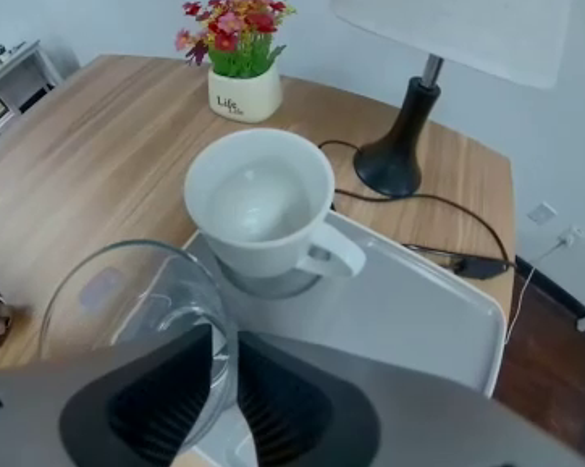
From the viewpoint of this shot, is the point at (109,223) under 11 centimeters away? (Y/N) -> N.
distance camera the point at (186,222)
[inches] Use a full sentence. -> The z-distance from the camera to the point at (186,222) is 10.6 inches.
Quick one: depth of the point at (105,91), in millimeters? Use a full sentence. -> The camera is separated from the point at (105,91) by 402 millimeters.
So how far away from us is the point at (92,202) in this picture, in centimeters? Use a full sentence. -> The point at (92,202) sits 27.0 centimeters from the camera.
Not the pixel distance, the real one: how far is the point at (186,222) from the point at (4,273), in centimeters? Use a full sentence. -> The straight-line distance between the point at (186,222) and the point at (4,273) is 31.5 centimeters.
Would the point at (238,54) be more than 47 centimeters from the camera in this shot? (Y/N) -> N.
